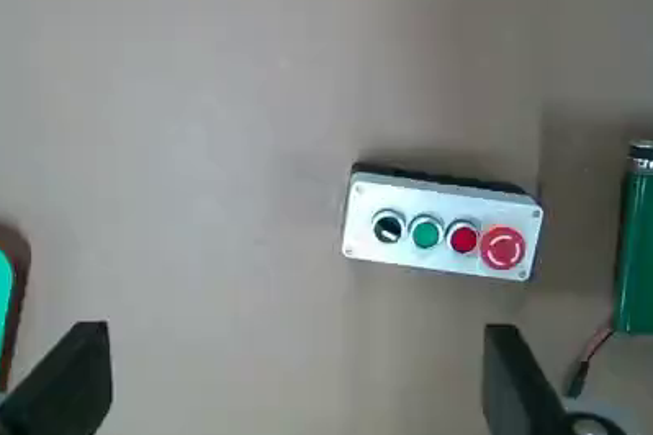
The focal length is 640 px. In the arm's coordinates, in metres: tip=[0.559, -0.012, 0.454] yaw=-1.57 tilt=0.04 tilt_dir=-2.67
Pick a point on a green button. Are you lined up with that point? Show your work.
Green button: pixel (424, 233)
Spot straight below the gripper: (325, 103)
Offset right in the image ≈ 0.086 m
Offset up in the image ≈ -0.104 m
Image right, in the arm's axes = (cos(yaw), sin(yaw)) = (cos(-1.57), sin(-1.57)) = (0.001, -1.000)
Image up, in the arm's axes = (-sin(yaw), cos(yaw)) = (1.000, 0.001)
Move = offset right × image right + offset up × image up = 0.086 × (0.001, -1.000) + (-0.104) × (1.000, 0.001) = (-0.104, -0.086) m
Goal = tip + move = (0.559, -0.012) + (-0.104, -0.086) = (0.455, -0.098) m
Length of the move = √((-0.104)² + (-0.086)²) = 0.135 m
Lined up (within 0.02 m)? 0.135 ≥ 0.02, so no
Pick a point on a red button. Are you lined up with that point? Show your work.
Red button: pixel (501, 242)
Spot straight below the gripper: (325, 103)
Offset right in the image ≈ 0.152 m
Offset up in the image ≈ -0.111 m
Image right, in the arm's axes = (cos(yaw), sin(yaw)) = (cos(-1.57), sin(-1.57)) = (0.001, -1.000)
Image up, in the arm's axes = (-sin(yaw), cos(yaw)) = (1.000, 0.001)
Move = offset right × image right + offset up × image up = 0.152 × (0.001, -1.000) + (-0.111) × (1.000, 0.001) = (-0.111, -0.152) m
Goal = tip + move = (0.559, -0.012) + (-0.111, -0.152) = (0.448, -0.164) m
Length of the move = √((-0.111)² + (-0.152)²) = 0.188 m
Lined up (within 0.02 m)? 0.188 ≥ 0.02, so no
